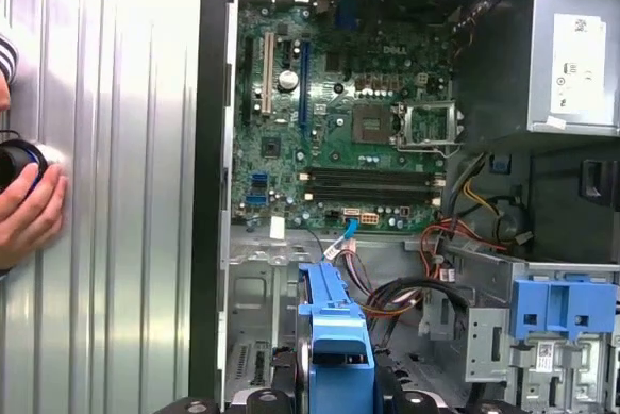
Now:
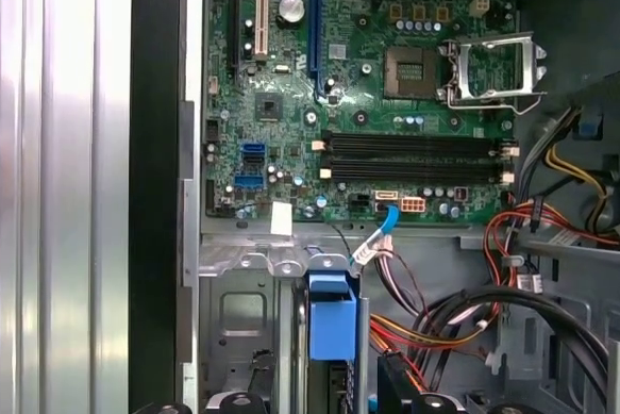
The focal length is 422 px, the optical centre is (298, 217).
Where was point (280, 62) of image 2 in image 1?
[279, 116]
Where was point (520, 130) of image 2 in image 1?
[451, 165]
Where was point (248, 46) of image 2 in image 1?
[257, 106]
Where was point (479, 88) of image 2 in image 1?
[420, 136]
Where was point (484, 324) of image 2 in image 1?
[413, 302]
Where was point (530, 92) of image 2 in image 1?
[452, 142]
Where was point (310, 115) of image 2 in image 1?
[299, 154]
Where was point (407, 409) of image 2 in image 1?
on the gripper
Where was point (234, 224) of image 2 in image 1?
[245, 229]
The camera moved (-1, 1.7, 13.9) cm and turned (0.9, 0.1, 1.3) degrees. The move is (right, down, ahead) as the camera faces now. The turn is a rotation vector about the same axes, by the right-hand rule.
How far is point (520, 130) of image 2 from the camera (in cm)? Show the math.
In image 1: (451, 165)
Lens distortion: small
Without the rotation = (451, 165) rotated by (-0.9, -0.1, -1.3) degrees = (449, 168)
Shift in x = 449 - 520 = -71 px
Pixels from centre = 449 - 298 = 151 px
Depth = (focal length * move right - pixels from centre * move ahead) / shift = (422 * (-1) - 151 * 13.9) / (-71) = (-422 - 2098.9) / (-71) = -2520.9 / (-71) = 35.5 cm
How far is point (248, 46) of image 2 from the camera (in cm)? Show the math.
In image 1: (257, 106)
Lens distortion: small
Without the rotation = (257, 106) rotated by (-0.9, -0.1, -1.3) degrees = (254, 114)
Shift in y = 114 - 46 = 68 px
Pixels from centre = 114 - 217 = -103 px
Depth = (focal length * move down - pixels from centre * move ahead) / shift = (422 * 1.7 - (-103) * 13.9) / 68 = (717.4 - (-1431.7)) / 68 = 2149.1 / 68 = 31.6 cm
